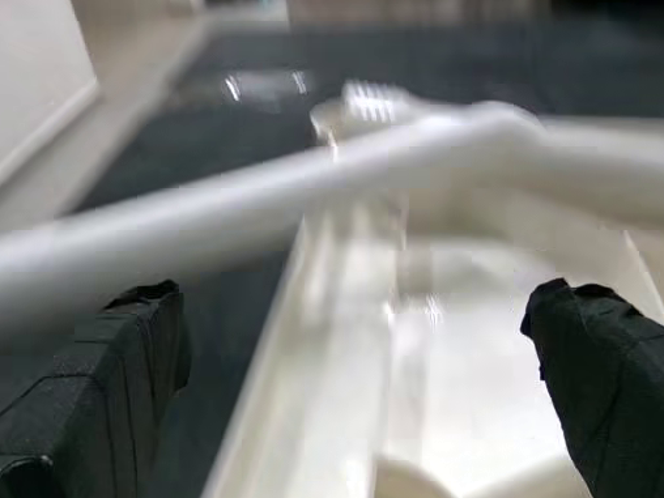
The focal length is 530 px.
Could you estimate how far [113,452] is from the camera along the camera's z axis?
72 millimetres

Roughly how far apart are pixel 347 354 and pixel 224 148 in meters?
0.246

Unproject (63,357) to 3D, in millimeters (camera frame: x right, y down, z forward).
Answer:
(-38, 15, 74)

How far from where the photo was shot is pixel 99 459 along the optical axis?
0.069 m

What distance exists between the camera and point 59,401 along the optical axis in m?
0.065

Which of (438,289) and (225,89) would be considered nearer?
(438,289)

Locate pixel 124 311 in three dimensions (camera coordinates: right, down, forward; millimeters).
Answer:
(-35, 10, 88)

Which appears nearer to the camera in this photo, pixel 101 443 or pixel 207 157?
pixel 101 443

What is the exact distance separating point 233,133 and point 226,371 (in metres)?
0.253

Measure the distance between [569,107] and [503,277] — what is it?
0.239m

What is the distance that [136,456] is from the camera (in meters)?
0.081

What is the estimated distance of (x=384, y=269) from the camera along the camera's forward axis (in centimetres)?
29.5

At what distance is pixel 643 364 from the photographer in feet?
0.249

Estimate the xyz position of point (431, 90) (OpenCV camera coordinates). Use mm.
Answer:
(91, -145, 497)

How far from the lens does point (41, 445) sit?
0.195 ft

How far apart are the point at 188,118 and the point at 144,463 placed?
44.6 cm

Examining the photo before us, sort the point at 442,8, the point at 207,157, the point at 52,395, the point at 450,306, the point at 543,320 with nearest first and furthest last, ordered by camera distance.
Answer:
the point at 52,395
the point at 543,320
the point at 450,306
the point at 207,157
the point at 442,8

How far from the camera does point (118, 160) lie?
1.440 feet

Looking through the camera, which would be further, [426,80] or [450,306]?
[426,80]

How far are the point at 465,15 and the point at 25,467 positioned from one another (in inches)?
45.22

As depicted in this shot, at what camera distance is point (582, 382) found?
0.296 ft

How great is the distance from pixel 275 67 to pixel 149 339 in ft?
1.756

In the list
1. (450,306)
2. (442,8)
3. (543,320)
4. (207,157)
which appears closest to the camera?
(543,320)
